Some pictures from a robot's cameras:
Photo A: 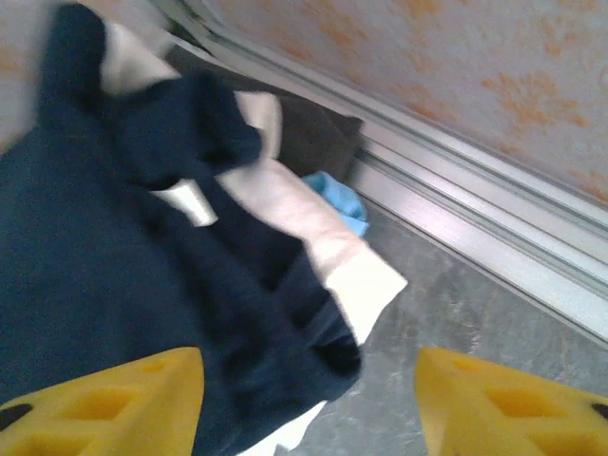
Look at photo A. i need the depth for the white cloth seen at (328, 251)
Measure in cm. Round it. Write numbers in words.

Eighteen centimetres

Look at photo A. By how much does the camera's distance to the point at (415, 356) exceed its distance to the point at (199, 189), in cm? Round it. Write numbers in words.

Five centimetres

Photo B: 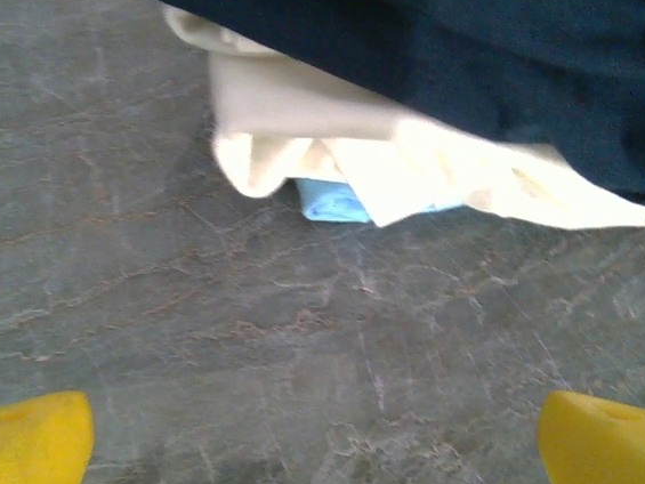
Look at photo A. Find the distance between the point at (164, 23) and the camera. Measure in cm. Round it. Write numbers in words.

Thirty-eight centimetres

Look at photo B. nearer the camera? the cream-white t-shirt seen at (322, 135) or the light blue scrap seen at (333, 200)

The cream-white t-shirt

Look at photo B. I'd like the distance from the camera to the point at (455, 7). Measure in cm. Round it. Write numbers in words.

Eleven centimetres

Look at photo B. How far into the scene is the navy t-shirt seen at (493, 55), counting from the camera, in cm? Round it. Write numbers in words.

Twelve centimetres

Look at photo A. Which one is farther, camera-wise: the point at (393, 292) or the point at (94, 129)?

The point at (393, 292)

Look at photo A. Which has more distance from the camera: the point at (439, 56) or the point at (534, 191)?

The point at (534, 191)

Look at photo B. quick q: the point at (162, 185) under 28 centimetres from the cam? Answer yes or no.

Yes

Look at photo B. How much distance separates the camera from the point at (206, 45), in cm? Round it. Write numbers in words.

Twelve centimetres

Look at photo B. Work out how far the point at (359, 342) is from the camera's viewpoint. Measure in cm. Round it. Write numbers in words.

Seventeen centimetres

